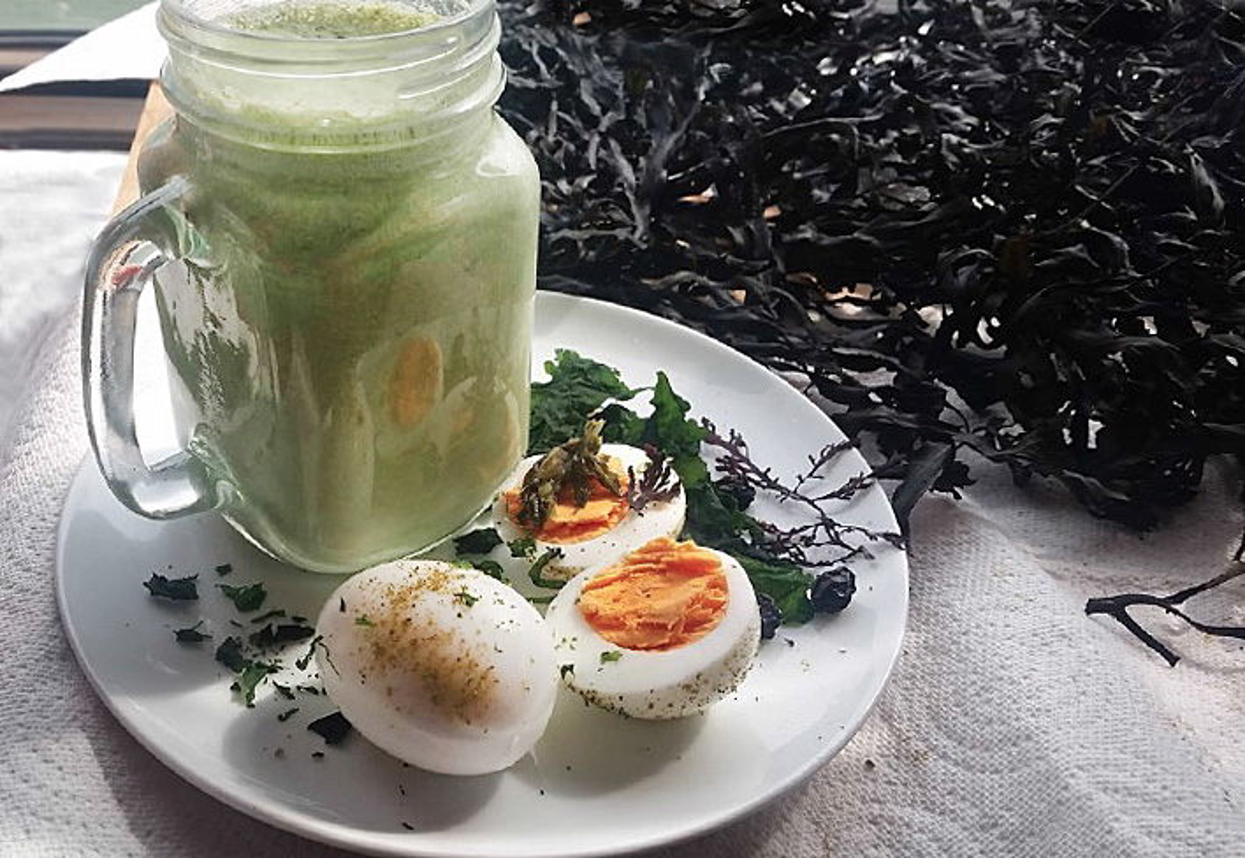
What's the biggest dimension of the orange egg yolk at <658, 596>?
0.033 meters.

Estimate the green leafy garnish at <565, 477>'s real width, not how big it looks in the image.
0.015 meters.

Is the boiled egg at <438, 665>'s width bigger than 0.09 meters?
No.

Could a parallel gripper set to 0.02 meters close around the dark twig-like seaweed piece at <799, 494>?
No.

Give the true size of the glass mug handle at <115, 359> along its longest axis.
0.067 meters.

